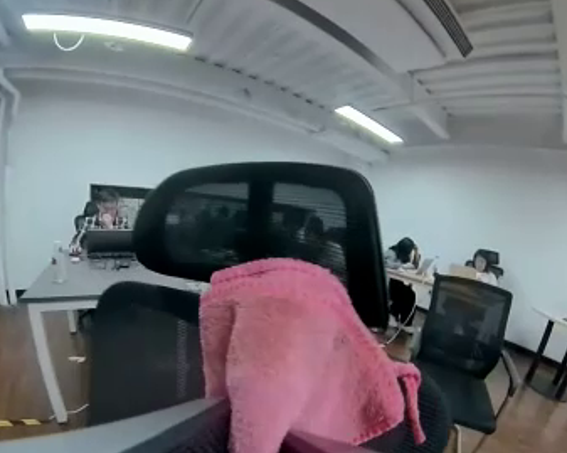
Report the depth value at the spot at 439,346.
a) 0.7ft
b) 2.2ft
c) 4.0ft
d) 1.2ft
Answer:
c
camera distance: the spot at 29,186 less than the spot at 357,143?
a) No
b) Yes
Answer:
b
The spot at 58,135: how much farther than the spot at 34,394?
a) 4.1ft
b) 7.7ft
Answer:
a
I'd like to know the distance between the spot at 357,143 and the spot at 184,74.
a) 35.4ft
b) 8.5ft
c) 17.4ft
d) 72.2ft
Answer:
b
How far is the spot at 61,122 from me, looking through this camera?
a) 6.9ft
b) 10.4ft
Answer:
a
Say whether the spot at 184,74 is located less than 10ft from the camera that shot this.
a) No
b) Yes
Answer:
b
